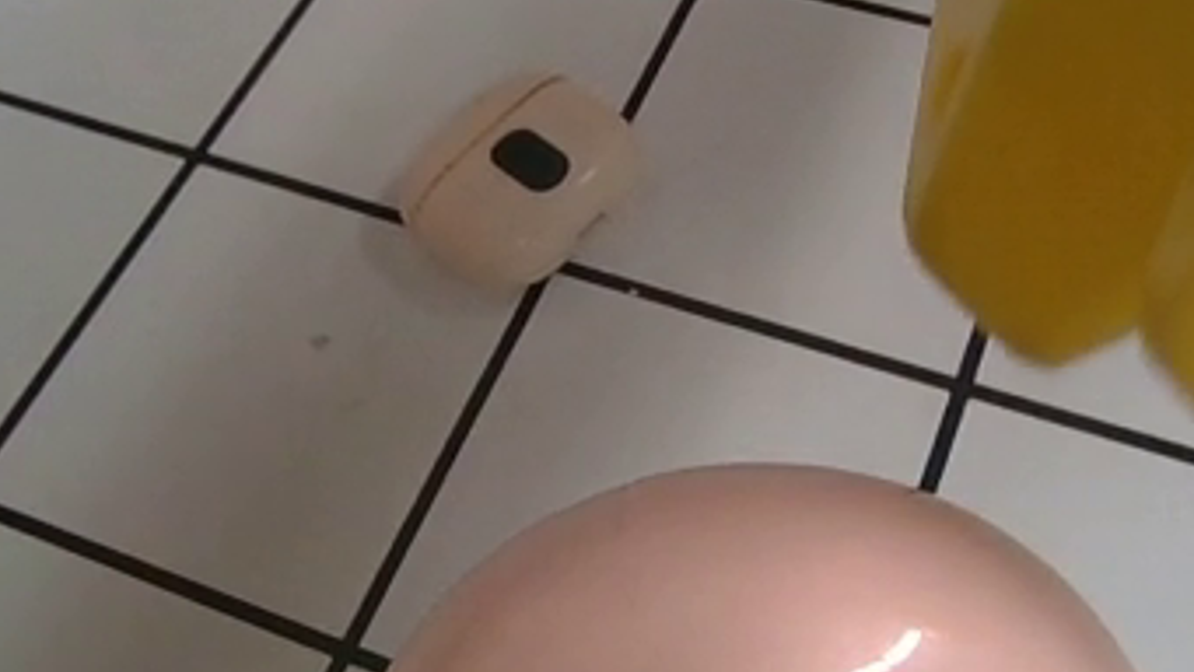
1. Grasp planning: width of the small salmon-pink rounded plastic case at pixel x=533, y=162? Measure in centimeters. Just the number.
5.3
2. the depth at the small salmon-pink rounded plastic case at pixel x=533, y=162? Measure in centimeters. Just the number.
31.3
